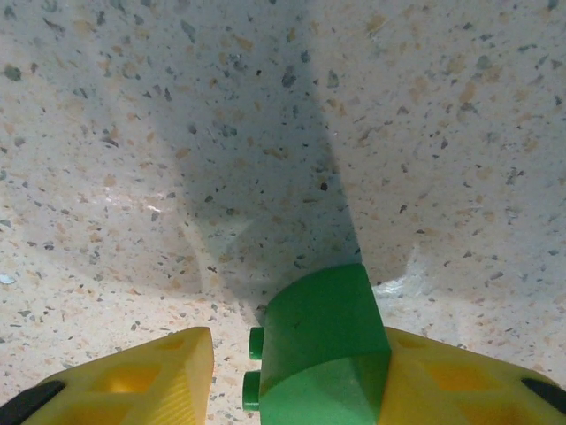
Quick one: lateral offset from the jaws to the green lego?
right: 7 mm
